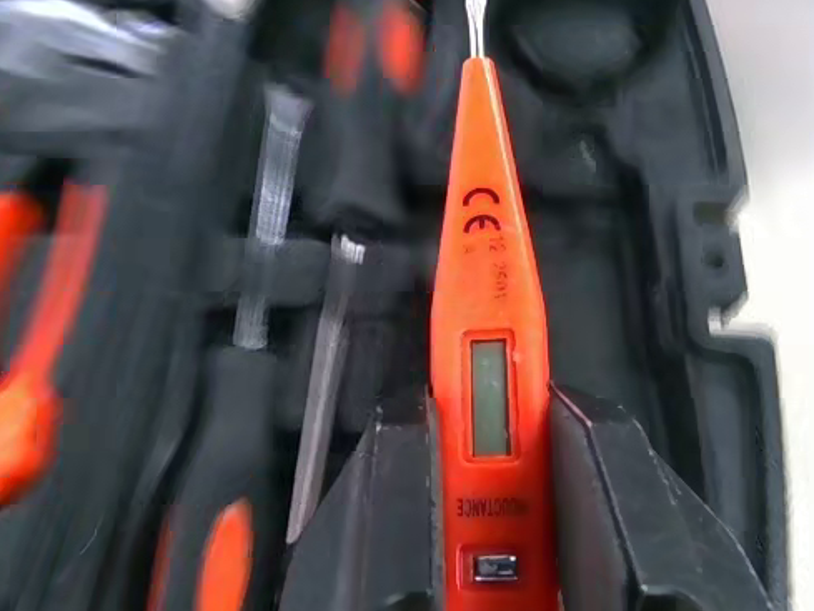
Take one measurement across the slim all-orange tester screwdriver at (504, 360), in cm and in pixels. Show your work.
Actual size ≈ 1.6 cm
Edge pixels: (431, 363), (547, 359)
Apparent size = √((547 - 431)² + (363 - 359)²) = 116 px
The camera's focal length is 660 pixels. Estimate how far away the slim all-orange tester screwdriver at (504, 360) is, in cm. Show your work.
Distance from the camera = focal length × actual size / apparent size = 660 × 1.6 / 116 = 9.1 cm
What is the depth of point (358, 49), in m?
0.19
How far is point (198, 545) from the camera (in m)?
0.14
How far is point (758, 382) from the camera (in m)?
0.14
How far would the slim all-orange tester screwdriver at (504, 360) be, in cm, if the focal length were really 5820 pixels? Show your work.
Distance from the camera = focal length × actual size / apparent size = 5820 × 1.6 / 116 = 80.3 cm
